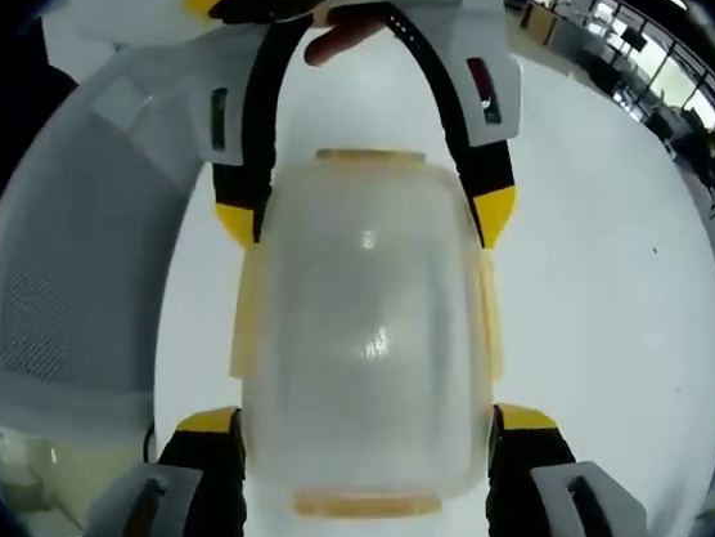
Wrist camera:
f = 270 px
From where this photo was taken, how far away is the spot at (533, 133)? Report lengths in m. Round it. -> 0.27 metres.
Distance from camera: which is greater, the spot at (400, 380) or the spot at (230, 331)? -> The spot at (230, 331).
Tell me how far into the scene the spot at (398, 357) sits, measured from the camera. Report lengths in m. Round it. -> 0.16 metres.
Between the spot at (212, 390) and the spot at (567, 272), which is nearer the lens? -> The spot at (212, 390).
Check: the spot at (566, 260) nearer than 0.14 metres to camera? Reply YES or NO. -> NO.
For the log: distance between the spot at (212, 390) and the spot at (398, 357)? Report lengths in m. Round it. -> 0.14 metres.
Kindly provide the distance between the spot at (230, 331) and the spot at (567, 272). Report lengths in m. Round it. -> 0.29 metres.
